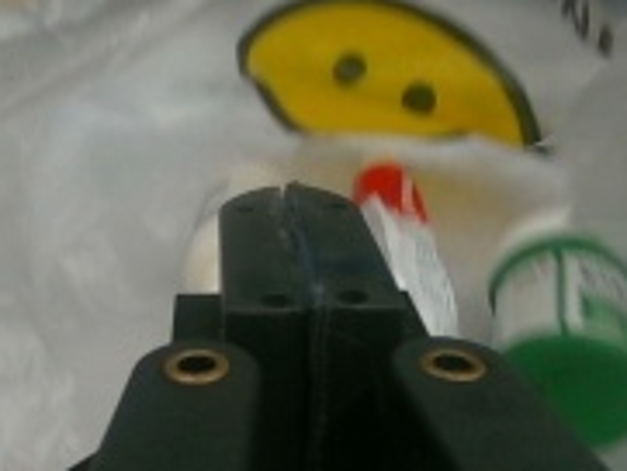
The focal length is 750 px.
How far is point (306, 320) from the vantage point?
0.090 meters

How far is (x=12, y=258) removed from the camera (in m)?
0.234

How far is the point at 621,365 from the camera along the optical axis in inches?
6.32

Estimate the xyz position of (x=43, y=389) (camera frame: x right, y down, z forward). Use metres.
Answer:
(-0.072, 0.041, 0.192)

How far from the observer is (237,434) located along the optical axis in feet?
0.222

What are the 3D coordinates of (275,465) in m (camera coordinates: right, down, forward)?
(-0.005, 0.029, 0.091)

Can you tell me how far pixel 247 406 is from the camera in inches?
2.86

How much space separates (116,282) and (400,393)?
0.547 ft

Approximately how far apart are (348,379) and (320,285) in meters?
0.013

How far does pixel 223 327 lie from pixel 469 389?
3.0cm

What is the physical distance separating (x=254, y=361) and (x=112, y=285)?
15.9cm

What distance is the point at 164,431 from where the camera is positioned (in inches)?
2.67

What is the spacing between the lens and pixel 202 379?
0.077 metres

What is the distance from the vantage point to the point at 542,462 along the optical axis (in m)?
0.067
